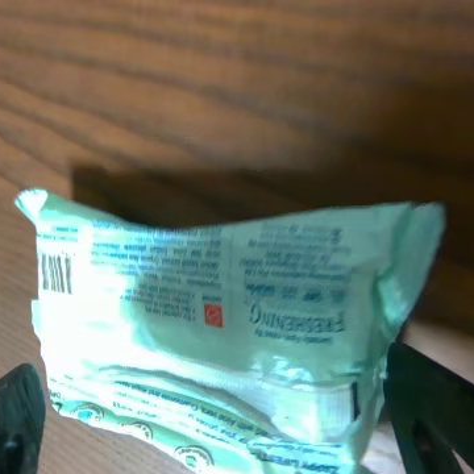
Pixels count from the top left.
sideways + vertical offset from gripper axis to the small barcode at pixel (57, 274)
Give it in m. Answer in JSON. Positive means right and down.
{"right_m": -0.043, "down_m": -0.008}
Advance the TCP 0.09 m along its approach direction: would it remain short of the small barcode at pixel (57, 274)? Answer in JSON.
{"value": false}
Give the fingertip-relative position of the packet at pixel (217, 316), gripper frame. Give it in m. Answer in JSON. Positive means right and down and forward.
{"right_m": 0.004, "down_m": -0.010, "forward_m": 0.015}
